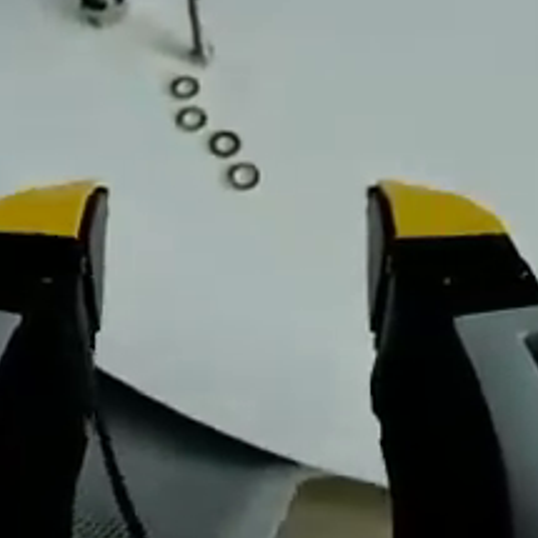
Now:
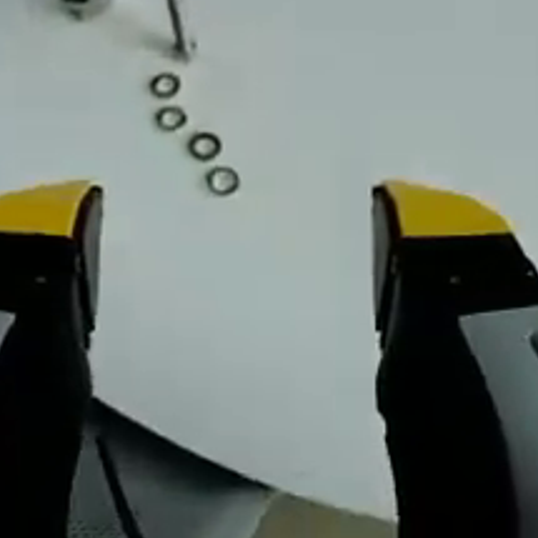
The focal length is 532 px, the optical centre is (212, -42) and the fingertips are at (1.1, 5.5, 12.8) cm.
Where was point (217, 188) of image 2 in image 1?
[238, 182]
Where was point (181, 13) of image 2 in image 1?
[200, 19]
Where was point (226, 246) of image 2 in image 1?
[243, 239]
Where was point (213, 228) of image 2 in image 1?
[231, 222]
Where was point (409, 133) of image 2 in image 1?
[413, 130]
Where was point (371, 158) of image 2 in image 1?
[378, 153]
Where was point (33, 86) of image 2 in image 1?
[54, 89]
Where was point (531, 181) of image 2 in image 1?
[528, 174]
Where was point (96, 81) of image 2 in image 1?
[114, 84]
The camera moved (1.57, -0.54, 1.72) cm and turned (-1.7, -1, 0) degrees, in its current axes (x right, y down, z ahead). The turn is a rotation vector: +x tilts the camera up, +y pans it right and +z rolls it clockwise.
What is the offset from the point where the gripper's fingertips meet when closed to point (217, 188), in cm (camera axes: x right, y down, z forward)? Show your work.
Same point in image 1: (238, 182)
Lens distortion: noticeable, but triangulation still works here
With the camera's turn undone = (238, 182) rotated by (1.7, 1, 0) degrees = (247, 164)
Shift in x = 247 - 217 = 30 px
Pixels from centre = 247 - 212 = 35 px
Depth = (focal length * move right - pixels from centre * move ahead) / shift = (532 * 1.57 - 35 * 1.72) / 30 = (835.24 - 60.2) / 30 = 775.04 / 30 = 25.8 cm
Right of the camera ~ 0.3 cm
Down from the camera ~ 11.9 cm
From the fingertips = (right, down, depth) - fingertips = (0.3, 11.9, 25.8) - (1.1, 5.5, 12.8) = (-0.8, 6.4, 13.0) cm
Between the fingers? no
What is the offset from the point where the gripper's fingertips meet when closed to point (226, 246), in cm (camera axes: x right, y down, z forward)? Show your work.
Same point in image 1: (243, 239)
Lens distortion: too large to triangulate
Estimated depth ~ 24.0 cm
Right of the camera ~ 0.7 cm
Down from the camera ~ 14.5 cm
From the fingertips = (right, down, depth) - fingertips = (0.7, 14.5, 24.0) - (1.1, 5.5, 12.8) = (-0.4, 9.0, 11.2) cm
Between the fingers? no
